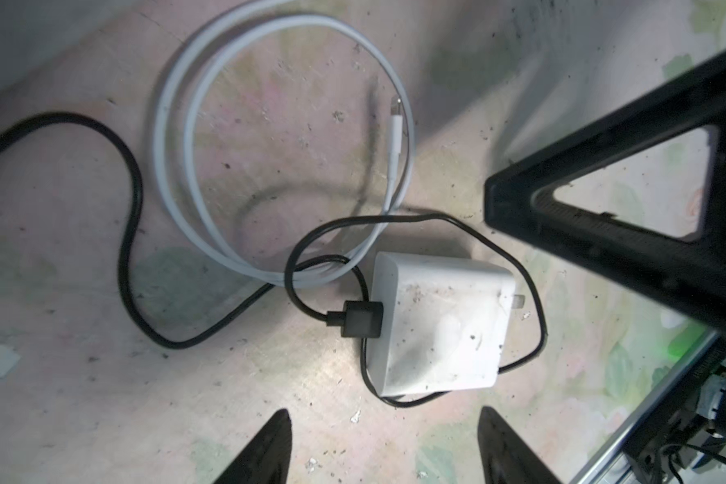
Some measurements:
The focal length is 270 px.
Measured only along the gripper's pointing direction, how far away from the fingertips is the white cube-shaped plug at (x=446, y=298)? Report lengths in cm. Round it. Just the number.
Answer: 3
Side of the white cube-shaped plug at (x=446, y=298) with respect to the end effector: left or right?
Answer: right
